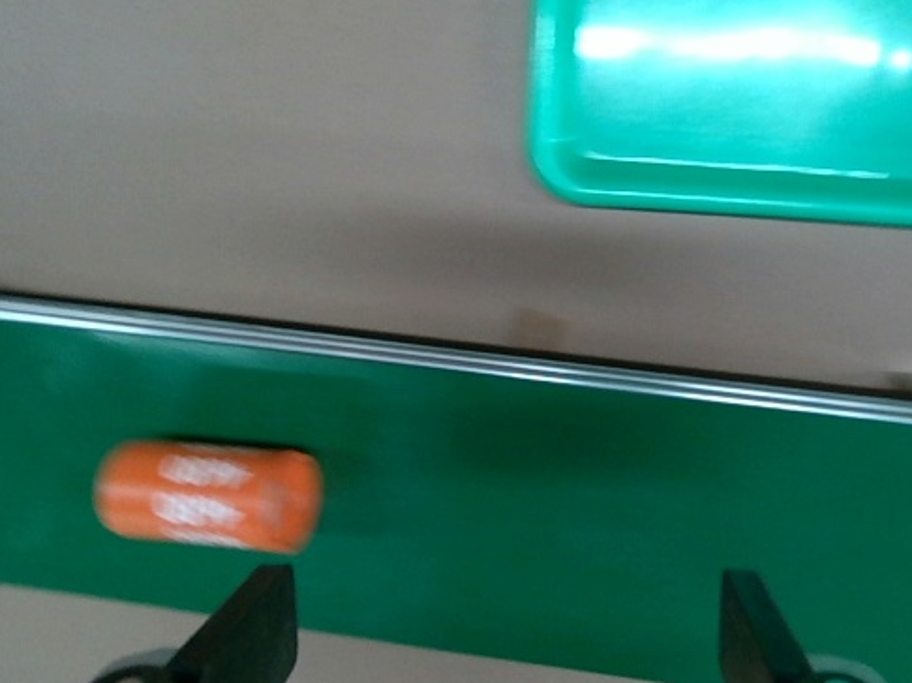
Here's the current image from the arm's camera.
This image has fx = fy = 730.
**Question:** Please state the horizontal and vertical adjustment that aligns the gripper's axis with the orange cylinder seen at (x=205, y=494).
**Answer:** left by 14.9 cm, down by 3.6 cm

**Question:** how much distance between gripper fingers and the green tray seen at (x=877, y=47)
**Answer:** 30.3 cm

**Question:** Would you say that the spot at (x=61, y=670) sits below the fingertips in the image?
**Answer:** yes

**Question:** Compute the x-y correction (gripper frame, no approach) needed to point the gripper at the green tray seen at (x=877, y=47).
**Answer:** right by 16.1 cm, up by 16.8 cm

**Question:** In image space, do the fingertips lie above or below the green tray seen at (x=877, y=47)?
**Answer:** below

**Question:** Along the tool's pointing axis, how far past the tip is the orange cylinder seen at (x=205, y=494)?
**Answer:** 16.1 cm

